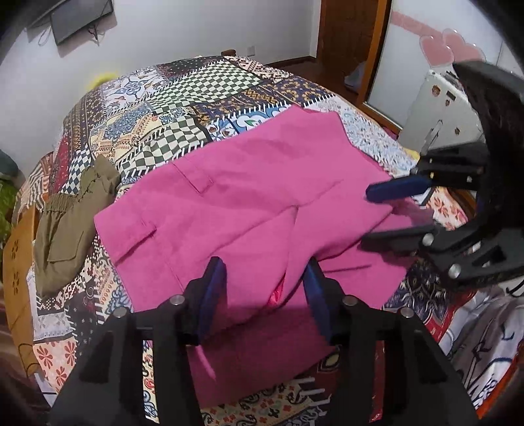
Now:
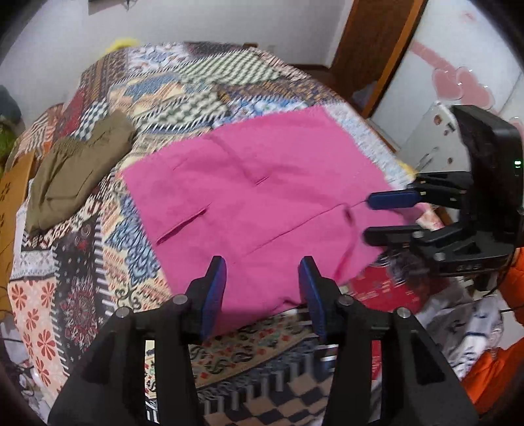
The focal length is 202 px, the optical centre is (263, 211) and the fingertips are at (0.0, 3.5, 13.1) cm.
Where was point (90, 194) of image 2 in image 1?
[87, 255]
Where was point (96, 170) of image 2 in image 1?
[87, 229]
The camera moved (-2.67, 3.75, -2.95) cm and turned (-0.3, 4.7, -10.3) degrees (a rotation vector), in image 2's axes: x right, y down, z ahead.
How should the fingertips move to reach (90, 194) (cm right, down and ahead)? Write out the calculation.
In image 1: (87, 255)
Lens distortion: too large to triangulate
Estimated depth ≈ 20.6 cm
Right of the camera ≈ -24.4 cm
Down from the camera ≈ -2.3 cm
From the fingertips = (right, down, depth) - fingertips = (-24.4, -2.3, 20.6) - (0.0, 3.5, 13.1) = (-24.4, -5.8, 7.5) cm
Between the fingers? no
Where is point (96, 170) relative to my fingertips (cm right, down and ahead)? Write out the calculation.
In image 1: (87, 229)
Lens distortion: too large to triangulate
Estimated depth ≈ 21.0 cm
Right of the camera ≈ -23.8 cm
Down from the camera ≈ -5.7 cm
From the fingertips = (right, down, depth) - fingertips = (-23.8, -5.7, 21.0) - (0.0, 3.5, 13.1) = (-23.8, -9.2, 7.9) cm
Between the fingers? no
